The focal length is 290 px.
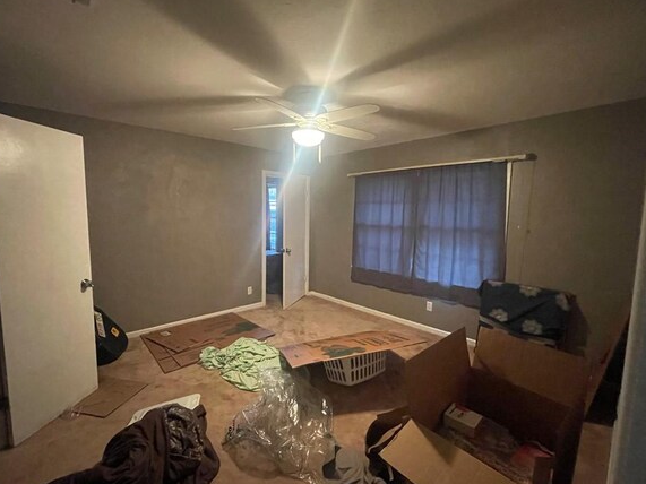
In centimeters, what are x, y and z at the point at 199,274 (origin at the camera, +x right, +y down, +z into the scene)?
(-154, 40, 349)

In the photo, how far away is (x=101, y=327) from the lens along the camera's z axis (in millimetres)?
2458

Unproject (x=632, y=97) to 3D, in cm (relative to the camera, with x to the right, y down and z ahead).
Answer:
(224, -105, 218)

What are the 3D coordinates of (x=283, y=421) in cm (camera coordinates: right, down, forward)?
(-25, 110, 177)

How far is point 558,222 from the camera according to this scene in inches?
100

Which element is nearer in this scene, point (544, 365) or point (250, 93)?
point (544, 365)

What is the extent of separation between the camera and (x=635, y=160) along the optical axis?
2.22 m

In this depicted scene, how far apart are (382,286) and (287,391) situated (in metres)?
2.12

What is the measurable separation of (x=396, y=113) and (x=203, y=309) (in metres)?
3.09

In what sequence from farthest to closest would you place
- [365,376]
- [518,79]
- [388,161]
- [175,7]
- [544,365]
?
1. [388,161]
2. [365,376]
3. [518,79]
4. [544,365]
5. [175,7]

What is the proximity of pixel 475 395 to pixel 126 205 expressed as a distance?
3419 mm

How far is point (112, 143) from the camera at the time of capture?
2.73 m

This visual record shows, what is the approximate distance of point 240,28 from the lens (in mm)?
1388

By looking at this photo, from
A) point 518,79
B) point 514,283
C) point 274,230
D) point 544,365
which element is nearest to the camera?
point 544,365

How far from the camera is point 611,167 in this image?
7.59 ft

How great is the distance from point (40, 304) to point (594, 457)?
3.38 m

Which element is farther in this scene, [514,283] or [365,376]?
[514,283]

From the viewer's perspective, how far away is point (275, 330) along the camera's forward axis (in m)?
3.33

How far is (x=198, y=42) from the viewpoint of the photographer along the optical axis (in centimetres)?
148

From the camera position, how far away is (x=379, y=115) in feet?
8.50

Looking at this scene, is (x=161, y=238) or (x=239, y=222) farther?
(x=239, y=222)

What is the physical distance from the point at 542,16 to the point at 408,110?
1145 mm

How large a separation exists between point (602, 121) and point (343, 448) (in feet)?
9.90
